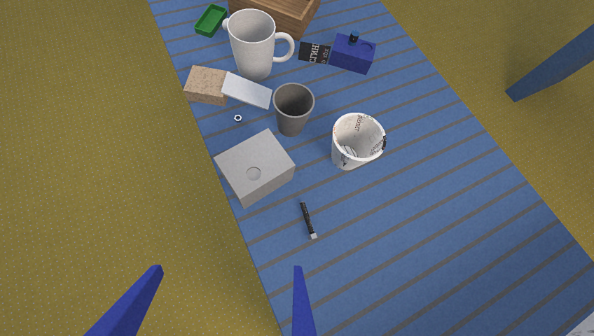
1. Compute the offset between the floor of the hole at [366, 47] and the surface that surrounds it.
about 5mm
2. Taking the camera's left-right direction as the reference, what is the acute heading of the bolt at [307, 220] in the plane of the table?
about 73°
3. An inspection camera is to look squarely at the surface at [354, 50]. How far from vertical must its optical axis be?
about 0°
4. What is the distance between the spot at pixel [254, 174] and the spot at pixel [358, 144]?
about 205mm
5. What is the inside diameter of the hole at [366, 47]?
about 27mm
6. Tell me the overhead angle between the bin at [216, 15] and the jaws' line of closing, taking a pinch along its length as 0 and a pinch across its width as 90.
about 71°
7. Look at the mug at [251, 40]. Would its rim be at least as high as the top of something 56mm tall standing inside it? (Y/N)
Y
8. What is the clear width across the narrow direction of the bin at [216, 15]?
about 37mm
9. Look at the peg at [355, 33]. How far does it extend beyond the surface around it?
about 25mm
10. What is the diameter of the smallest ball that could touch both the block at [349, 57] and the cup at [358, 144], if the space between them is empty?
about 175mm
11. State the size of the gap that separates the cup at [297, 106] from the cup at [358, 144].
about 44mm
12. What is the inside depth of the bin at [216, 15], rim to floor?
about 12mm
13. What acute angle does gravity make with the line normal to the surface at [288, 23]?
about 90°
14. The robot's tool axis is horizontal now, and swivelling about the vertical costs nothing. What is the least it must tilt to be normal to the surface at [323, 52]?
about 0°
